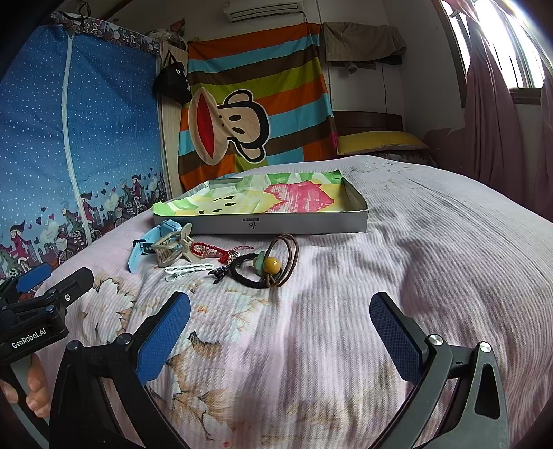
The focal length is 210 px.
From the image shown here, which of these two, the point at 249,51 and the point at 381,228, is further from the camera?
the point at 249,51

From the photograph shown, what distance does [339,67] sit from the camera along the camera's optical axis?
57.04 inches

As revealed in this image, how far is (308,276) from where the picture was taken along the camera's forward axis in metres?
0.22

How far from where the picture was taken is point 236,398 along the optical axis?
107 mm

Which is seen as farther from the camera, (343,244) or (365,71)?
(365,71)

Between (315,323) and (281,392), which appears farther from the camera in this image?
(315,323)

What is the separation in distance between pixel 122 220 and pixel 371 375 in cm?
115.4

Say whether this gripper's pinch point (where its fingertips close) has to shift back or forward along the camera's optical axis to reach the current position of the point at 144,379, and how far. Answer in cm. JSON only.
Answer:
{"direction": "back", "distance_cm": 7.7}

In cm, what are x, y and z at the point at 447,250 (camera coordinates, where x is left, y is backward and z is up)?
(-18.7, -17.8, -1.9)

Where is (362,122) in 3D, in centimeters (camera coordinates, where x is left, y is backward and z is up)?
(-74.7, -159.0, 97.6)

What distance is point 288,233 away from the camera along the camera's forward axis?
0.30 meters

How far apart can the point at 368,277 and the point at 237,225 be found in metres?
0.19

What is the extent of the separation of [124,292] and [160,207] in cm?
19.9

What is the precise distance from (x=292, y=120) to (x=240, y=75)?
0.66 m

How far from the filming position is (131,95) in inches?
32.15

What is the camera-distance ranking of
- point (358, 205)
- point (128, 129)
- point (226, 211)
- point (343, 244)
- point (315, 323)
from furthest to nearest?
point (128, 129) → point (226, 211) → point (358, 205) → point (343, 244) → point (315, 323)

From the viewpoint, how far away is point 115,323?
153 millimetres

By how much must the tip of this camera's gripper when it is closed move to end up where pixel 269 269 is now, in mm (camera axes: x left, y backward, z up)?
(9, -82, 0)

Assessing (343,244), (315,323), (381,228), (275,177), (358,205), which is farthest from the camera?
(275,177)

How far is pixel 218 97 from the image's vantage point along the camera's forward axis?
1.49 metres

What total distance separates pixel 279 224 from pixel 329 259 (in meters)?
0.09

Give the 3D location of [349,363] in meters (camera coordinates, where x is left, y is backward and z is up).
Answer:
(-0.052, -0.127, -0.094)

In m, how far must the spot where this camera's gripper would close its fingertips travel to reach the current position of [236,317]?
0.05

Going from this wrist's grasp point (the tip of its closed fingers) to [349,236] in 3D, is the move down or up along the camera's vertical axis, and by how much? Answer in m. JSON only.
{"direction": "up", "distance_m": 0.032}

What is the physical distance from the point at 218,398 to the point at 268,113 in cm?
185.4

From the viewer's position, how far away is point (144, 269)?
0.749 ft

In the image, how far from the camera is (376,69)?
1379 millimetres
